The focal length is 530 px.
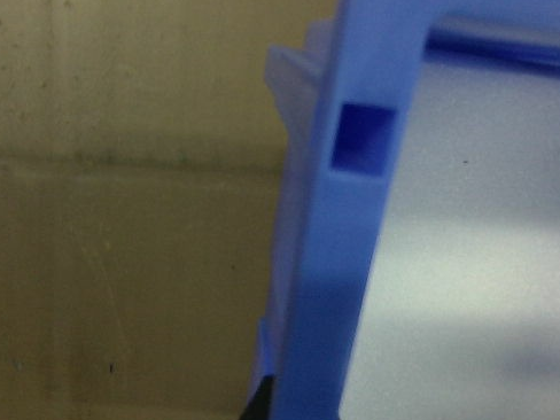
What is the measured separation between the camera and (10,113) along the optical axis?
29.8cm

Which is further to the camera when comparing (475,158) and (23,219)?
(23,219)

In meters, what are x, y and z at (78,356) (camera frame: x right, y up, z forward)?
(-0.128, -0.093, 0.330)

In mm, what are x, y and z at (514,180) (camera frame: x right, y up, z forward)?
(85, 11, 198)

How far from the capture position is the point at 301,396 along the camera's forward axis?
0.103m

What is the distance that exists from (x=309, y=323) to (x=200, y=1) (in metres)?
0.247

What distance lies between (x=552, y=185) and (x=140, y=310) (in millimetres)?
238

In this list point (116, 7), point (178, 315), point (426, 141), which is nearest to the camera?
point (426, 141)

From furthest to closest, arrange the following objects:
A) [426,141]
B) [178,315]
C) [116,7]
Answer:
1. [178,315]
2. [116,7]
3. [426,141]

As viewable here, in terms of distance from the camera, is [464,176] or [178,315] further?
[178,315]

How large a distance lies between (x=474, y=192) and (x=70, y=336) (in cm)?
25.5

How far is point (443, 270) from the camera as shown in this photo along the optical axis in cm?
20.8

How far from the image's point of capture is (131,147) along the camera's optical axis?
30.9 centimetres

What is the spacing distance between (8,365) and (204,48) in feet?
0.760

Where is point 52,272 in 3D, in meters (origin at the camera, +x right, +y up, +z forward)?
(-0.140, -0.038, 0.318)

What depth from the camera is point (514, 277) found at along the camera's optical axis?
21.2 cm

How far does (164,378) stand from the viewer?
0.338m

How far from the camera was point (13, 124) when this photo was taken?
300mm

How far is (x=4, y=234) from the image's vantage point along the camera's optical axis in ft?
1.020

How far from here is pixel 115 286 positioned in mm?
323

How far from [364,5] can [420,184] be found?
122 mm

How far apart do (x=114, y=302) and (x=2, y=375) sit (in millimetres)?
87
